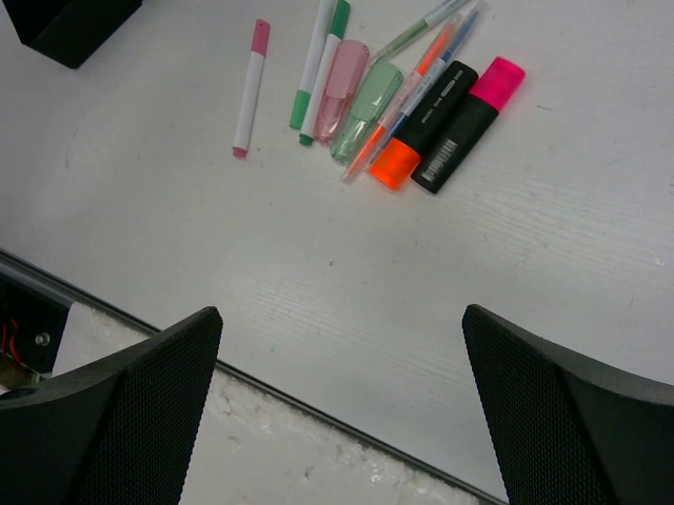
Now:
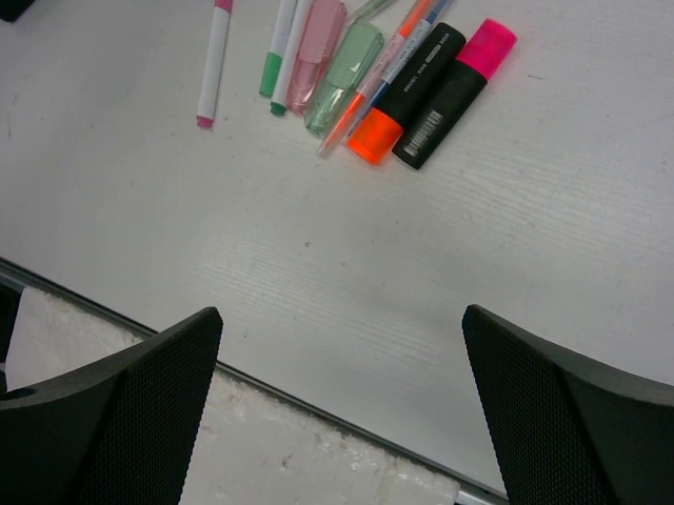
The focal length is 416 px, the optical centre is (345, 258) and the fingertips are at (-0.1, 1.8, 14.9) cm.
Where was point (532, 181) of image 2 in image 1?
[543, 204]
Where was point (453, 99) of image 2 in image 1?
[467, 129]
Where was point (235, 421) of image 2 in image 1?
[260, 432]
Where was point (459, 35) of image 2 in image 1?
[472, 71]
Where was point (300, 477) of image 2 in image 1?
[322, 488]
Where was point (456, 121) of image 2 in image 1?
[470, 149]
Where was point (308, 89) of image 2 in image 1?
[333, 122]
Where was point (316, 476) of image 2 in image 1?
[337, 488]
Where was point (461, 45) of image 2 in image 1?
[474, 80]
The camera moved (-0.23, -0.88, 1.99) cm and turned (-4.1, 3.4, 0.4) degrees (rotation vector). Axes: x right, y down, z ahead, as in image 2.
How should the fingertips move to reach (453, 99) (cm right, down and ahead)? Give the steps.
In image 1: (467, 129)
Lens distortion: small
Corrected for the turn = (467, 129) rotated by (4.1, -3.4, -0.4) degrees = (442, 97)
Shift in x = 442 − 453 = -11 px
Pixels from centre = 442 − 345 = 97 px
Depth = (focal length × move right − pixels from centre × move ahead) ÷ shift = (416 × (-0.23) − 97 × 1.99) ÷ (-11) = (-95.68 − 193.03) ÷ (-11) = -288.71 ÷ (-11) = 26.2 cm
Right of the camera ≈ 6.9 cm
Down from the camera ≈ -10.2 cm
From the fingertips = (right, down, depth) − fingertips = (6.9, -10.2, 26.2) − (-0.1, 1.8, 14.9) = (7.0, -12.0, 11.3) cm
Between the fingers? no
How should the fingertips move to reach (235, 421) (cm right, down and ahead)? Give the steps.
In image 1: (260, 432)
Lens distortion: small
Corrected for the turn = (260, 432) rotated by (4.1, -3.4, -0.4) degrees = (238, 401)
Shift in y = 401 − 421 = -20 px
Pixels from centre = 401 − 258 = 143 px
Depth = (focal length × move down − pixels from centre × move ahead) ÷ shift = (416 × (-0.88) − 143 × 1.99) ÷ (-20) = (-366.08 − 284.57) ÷ (-20) = -650.65 ÷ (-20) = 32.5 cm
Right of the camera = (x − centre x) × depth ÷ focal length = (235 − 345) × 32.5 ÷ 416 = -8.6 cm
Down from the camera = (y − centre y) × depth ÷ focal length = (421 − 258) × 32.5 ÷ 416 = 12.7 cm
From the fingertips = (right, down, depth) − fingertips = (-8.6, 12.7, 32.5) − (-0.1, 1.8, 14.9) = (-8.5, 10.9, 17.6) cm
Between the fingers? no
